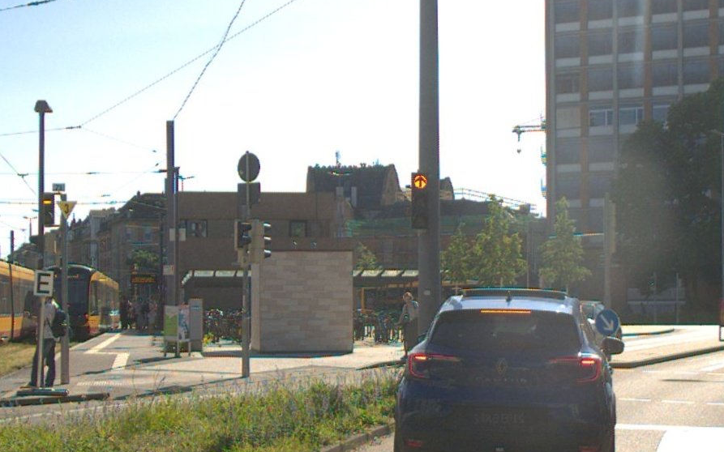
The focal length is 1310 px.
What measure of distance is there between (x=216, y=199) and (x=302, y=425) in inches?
2484

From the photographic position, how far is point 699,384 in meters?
23.6

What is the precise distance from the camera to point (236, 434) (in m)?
12.1

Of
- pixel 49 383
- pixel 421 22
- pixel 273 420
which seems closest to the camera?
pixel 273 420

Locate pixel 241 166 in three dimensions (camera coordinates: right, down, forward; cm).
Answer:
(-259, -121, 2820)

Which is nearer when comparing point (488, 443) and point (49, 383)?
point (488, 443)

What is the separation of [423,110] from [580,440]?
408 inches

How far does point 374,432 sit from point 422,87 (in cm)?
710

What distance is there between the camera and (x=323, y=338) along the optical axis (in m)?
37.9

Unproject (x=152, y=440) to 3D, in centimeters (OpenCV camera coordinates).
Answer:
(-189, 184, 1176)

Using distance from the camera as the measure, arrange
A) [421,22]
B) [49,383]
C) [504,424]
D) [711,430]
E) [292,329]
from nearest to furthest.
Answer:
[504,424]
[711,430]
[421,22]
[49,383]
[292,329]

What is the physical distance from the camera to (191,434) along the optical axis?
490 inches

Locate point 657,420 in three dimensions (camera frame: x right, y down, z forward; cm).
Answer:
(379, 238, 1664)

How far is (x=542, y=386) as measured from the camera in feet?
32.8

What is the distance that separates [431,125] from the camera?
19.7 metres

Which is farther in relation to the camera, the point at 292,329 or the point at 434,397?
the point at 292,329

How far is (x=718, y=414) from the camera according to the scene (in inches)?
702

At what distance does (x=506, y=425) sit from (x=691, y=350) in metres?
25.0

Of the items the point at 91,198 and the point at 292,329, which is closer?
the point at 91,198

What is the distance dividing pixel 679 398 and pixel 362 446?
8444 mm

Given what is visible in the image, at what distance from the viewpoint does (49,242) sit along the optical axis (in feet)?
82.3

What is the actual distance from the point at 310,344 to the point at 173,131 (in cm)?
950

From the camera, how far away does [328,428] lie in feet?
42.4
